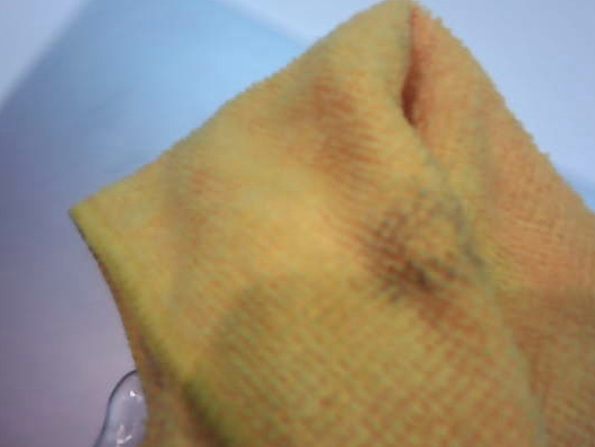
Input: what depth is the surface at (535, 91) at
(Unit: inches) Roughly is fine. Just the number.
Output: 6
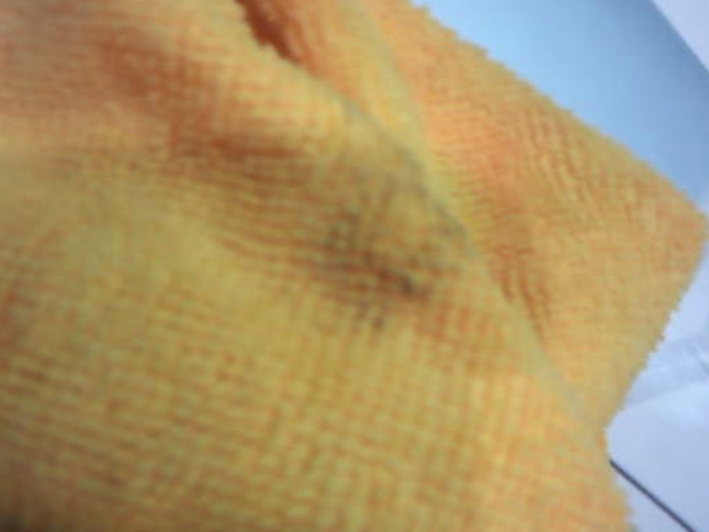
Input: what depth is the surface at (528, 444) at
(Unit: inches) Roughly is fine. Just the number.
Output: 3
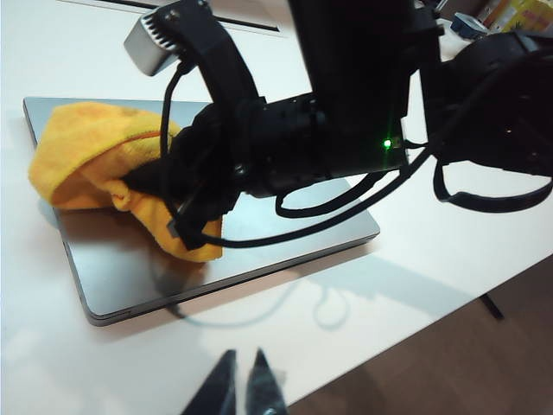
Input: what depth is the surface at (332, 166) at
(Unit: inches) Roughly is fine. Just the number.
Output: 9
